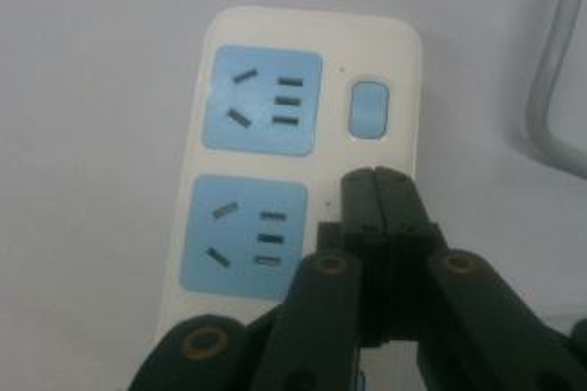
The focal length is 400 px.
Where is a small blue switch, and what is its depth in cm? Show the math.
Pixel: (368, 105)
Edge pixels: (366, 138), (371, 82)
Span in pixels = sqrt((371 - 366)^2 + (138 - 82)^2) = 56 px
Real span ≈ 1.8 cm
Depth = focal length * real span / span in pixels = 400 * 1.8 / 56 = 12.9 cm
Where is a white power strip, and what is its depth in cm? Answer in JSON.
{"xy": [305, 109], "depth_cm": 12.2}
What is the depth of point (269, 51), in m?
0.125
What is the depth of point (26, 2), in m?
0.160
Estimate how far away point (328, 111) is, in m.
0.122
